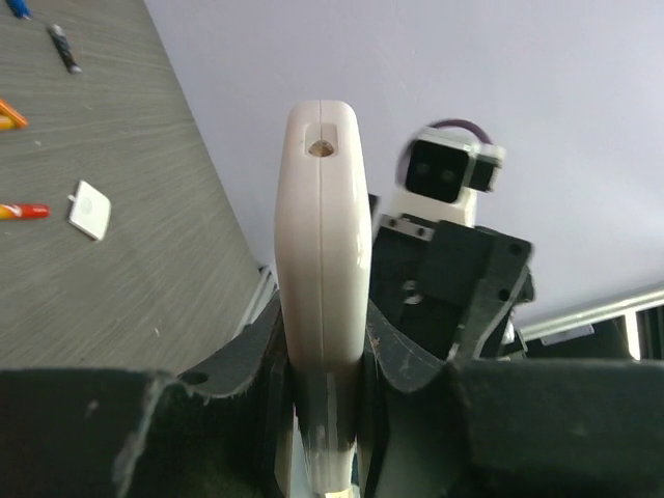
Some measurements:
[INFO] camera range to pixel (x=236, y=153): 28 inches.
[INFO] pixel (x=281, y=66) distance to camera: 27 inches.
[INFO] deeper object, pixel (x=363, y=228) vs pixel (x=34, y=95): Pixel (x=34, y=95).
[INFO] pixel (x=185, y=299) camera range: 18 inches.
